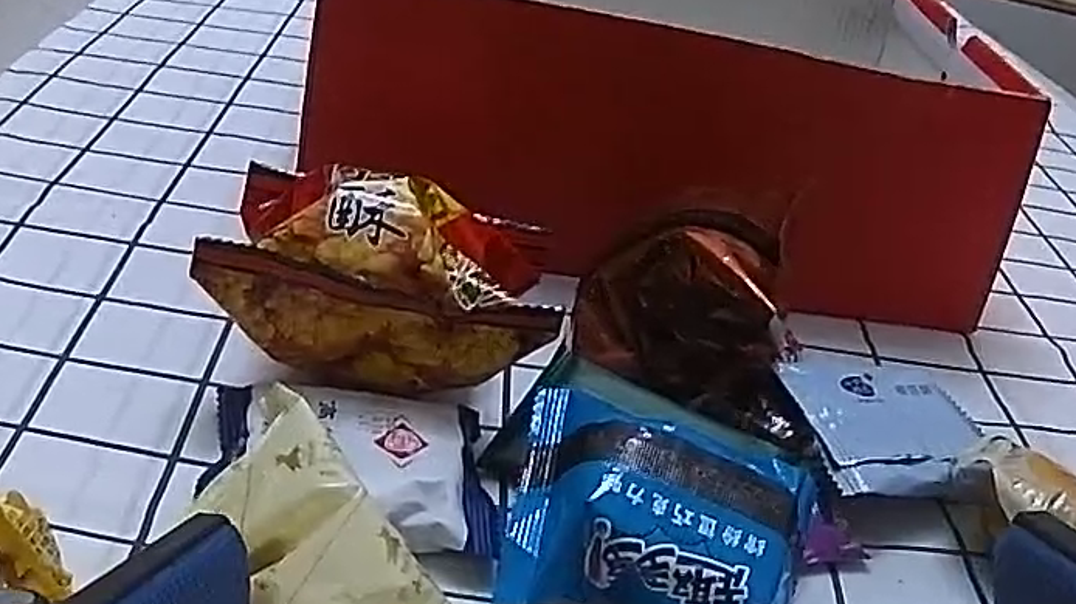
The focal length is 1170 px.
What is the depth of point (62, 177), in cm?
43.0
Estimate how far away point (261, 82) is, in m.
0.562
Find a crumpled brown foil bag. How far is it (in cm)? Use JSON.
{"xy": [684, 308], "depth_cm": 35.3}
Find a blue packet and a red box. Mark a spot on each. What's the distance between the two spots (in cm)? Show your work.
Blue packet: at (653, 541), depth ≈ 26.5 cm
Red box: at (669, 146), depth ≈ 41.5 cm
Offset across the image ≈ 10.5 cm
Depth offset = 41.5 − 26.5 = 15.0 cm
Total distance = √(offset across the image² + depth offset²) = √(10.5² + 15.0²) = 18.3 cm
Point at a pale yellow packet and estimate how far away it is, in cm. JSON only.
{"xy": [335, 579], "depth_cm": 22.8}
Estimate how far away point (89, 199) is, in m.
0.419
